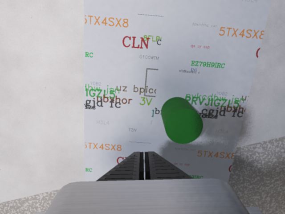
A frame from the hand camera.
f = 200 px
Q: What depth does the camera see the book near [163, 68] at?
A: About 177 mm
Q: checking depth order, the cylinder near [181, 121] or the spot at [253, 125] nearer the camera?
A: The cylinder near [181, 121]
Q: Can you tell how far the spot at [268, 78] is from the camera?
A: About 196 mm
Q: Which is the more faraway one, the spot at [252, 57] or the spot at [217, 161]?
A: The spot at [217, 161]
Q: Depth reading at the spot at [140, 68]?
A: About 178 mm
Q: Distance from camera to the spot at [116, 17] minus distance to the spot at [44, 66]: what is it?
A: About -27 mm
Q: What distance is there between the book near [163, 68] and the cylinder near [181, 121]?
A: About 52 mm
